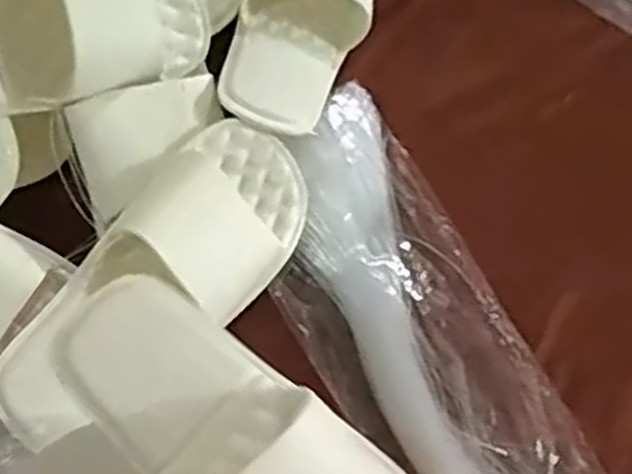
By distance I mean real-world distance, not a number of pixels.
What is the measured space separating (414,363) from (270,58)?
251 millimetres

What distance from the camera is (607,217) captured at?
683 mm

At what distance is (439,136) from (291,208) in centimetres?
15.7

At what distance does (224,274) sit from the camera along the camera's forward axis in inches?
22.24

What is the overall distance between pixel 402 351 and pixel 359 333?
33mm

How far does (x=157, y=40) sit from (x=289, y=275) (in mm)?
199

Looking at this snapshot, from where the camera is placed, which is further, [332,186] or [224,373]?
[332,186]

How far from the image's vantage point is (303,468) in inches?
14.35

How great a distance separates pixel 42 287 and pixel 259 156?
180 millimetres

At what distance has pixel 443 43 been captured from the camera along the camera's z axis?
70.8 cm

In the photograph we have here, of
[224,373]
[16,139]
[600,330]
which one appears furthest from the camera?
[600,330]

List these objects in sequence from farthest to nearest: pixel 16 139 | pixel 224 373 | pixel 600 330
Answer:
pixel 600 330, pixel 16 139, pixel 224 373

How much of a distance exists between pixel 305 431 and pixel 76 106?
0.995 feet

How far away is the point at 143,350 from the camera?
419 mm

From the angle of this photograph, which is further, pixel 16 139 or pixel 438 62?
pixel 438 62

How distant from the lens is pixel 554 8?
73.3cm

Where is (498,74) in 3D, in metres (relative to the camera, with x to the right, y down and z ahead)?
(0.143, -0.130, 0.714)

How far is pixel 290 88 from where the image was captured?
2.037ft

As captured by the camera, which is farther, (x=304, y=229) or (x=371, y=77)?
(x=371, y=77)

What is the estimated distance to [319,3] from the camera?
65.4 cm

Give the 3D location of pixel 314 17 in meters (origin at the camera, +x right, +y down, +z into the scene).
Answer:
(-0.005, -0.169, 0.654)

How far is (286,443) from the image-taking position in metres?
0.365

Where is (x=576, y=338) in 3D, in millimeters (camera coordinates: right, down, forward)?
(185, 76, 636)
